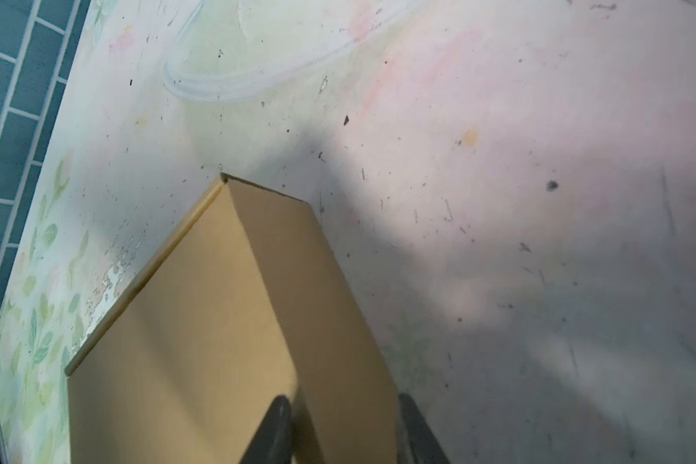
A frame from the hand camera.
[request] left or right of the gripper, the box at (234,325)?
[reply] The box at (234,325) is positioned to the gripper's left.
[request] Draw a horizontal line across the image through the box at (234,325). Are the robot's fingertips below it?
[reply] Yes.
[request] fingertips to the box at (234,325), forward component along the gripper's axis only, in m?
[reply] The approach-axis offset between the TCP and the box at (234,325) is 0.024 m.
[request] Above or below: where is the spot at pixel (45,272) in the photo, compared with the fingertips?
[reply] In the photo, the spot at pixel (45,272) is above the fingertips.
